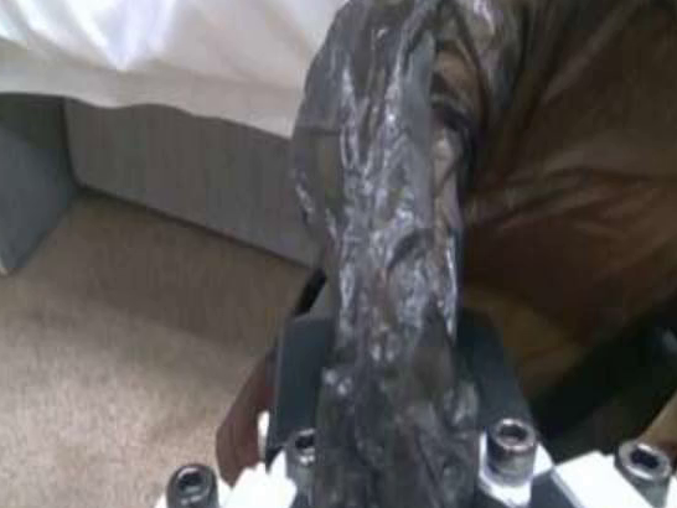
Determine whether pixel (651, 30) is positioned at a distance of less than 7 centimetres from the camera. Format: JSON Answer: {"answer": false}
whether pixel (200, 195) is farther from the viewer than pixel (423, 16)
Format: JSON Answer: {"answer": true}
Say the depth of pixel (231, 290). Use cm. No need to be exact. Format: JSON Answer: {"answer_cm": 69}
Say whether pixel (39, 460) is located less than 80 centimetres from the camera that shot this. Format: JSON Answer: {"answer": true}
What's the camera depth reading for pixel (11, 480)? Use cm. No need to be exact. Format: JSON Answer: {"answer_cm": 54}
Work out how far pixel (35, 449) is from the camera's viewpoint. Use cm. No need to be exact. Format: JSON Answer: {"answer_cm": 56}
